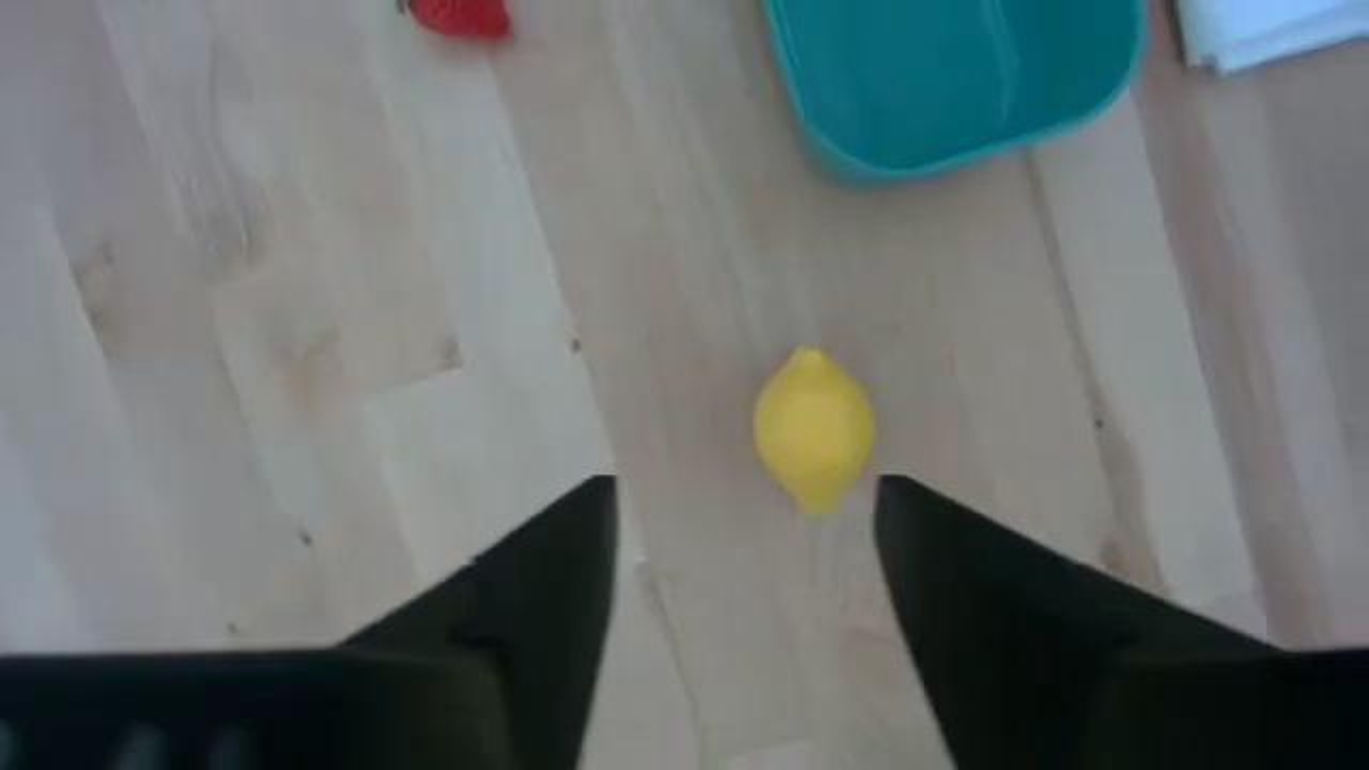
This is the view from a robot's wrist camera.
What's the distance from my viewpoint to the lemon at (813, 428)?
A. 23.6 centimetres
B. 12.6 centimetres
A.
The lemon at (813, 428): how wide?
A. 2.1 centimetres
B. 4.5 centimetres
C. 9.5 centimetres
B.
